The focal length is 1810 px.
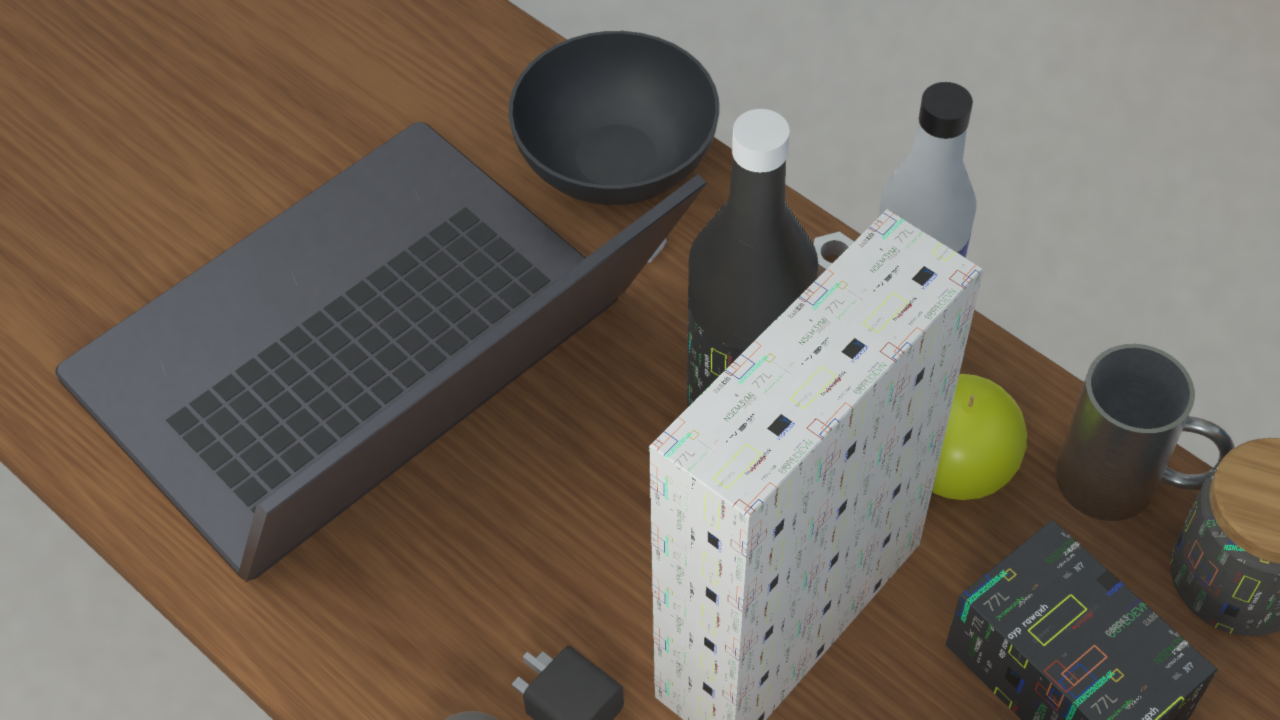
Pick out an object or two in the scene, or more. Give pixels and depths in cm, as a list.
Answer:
- box (804,474): 87.3 cm

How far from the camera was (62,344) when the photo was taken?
1.262 metres

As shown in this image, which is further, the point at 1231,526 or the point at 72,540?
the point at 72,540

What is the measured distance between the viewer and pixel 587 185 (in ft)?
4.141

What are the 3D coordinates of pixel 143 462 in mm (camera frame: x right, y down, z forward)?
(-327, 68, 1192)

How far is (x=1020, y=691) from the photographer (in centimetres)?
107.2

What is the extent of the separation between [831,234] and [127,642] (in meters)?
1.087

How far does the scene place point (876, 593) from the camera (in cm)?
114.2

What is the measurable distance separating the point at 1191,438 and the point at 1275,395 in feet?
0.411

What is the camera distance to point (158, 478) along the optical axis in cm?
118.5

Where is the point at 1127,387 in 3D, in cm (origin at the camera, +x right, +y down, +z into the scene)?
(31.0, 1.8, 115.2)

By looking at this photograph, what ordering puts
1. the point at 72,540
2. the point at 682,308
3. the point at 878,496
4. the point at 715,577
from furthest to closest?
the point at 72,540, the point at 682,308, the point at 878,496, the point at 715,577

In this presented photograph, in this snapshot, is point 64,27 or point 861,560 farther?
point 64,27

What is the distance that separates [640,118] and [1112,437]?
454mm

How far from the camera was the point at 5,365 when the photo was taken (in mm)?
1253

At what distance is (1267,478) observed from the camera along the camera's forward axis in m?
1.063

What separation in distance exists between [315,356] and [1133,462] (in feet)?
1.783

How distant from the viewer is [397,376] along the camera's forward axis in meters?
1.227
